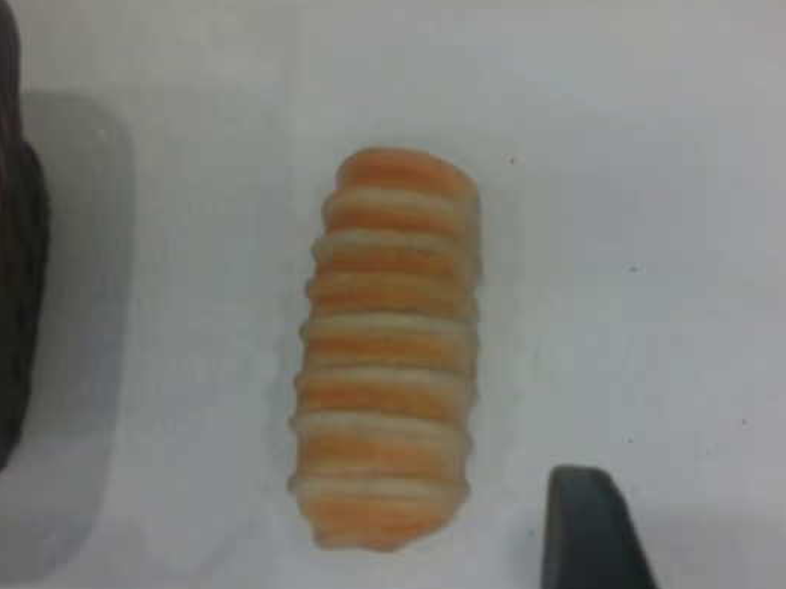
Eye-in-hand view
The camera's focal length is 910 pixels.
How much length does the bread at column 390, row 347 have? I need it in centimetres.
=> 14.2
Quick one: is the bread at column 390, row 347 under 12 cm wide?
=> Yep
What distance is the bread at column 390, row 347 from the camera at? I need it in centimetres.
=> 30.8
